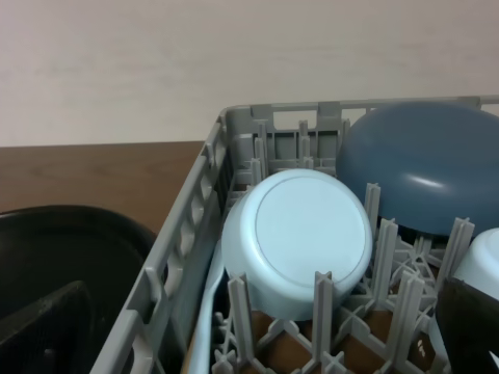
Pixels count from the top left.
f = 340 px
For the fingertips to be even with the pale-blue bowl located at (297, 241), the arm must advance 12.2 cm.
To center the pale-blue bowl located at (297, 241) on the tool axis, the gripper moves 2.2 cm to the right and 5.9 cm down.
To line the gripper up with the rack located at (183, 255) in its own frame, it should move 6.5 cm to the left and 8.8 cm down.
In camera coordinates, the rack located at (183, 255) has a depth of 26.5 cm.
